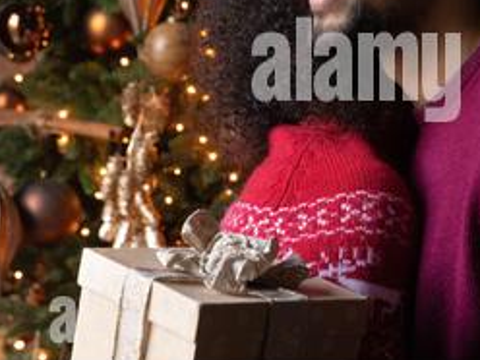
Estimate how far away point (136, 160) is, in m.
2.023
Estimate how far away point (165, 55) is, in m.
2.023
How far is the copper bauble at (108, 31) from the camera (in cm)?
222.5
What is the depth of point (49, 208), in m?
2.164
